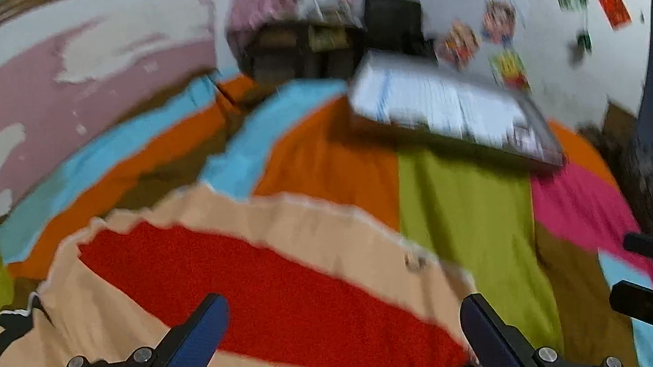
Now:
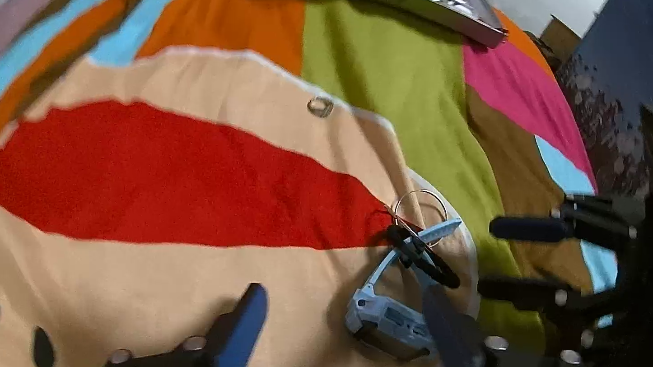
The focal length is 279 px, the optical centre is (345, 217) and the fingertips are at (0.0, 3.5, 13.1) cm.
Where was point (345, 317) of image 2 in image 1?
out of view
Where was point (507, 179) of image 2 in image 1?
[568, 306]
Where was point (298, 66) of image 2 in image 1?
[396, 224]
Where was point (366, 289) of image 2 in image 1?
out of view
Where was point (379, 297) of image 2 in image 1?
out of view
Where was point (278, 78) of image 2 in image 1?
[381, 238]
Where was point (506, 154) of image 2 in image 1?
[569, 282]
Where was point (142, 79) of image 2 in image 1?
[265, 223]
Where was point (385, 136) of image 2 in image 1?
[467, 288]
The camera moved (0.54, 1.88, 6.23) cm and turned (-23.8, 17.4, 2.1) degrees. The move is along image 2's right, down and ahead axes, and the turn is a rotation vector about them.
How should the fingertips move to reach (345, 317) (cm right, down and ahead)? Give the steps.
Match in image 1: out of view, so can't triangulate
Depth ~ 14.8 cm
Right of the camera ~ 0.0 cm
Down from the camera ~ 5.6 cm
From the fingertips = (right, down, depth) - fingertips = (0.0, 5.6, 14.8) - (0.0, 3.5, 13.1) = (0.0, 2.1, 1.7) cm
Between the fingers? no
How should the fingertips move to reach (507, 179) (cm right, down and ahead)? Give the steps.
Match in image 1: (568, 306)
Lens distortion: too large to triangulate
Depth ~ 25.5 cm
Right of the camera ~ 17.0 cm
Down from the camera ~ -3.9 cm
From the fingertips = (right, down, depth) - fingertips = (17.0, -3.9, 25.5) - (0.0, 3.5, 13.1) = (17.0, -7.4, 12.4) cm
Between the fingers? no
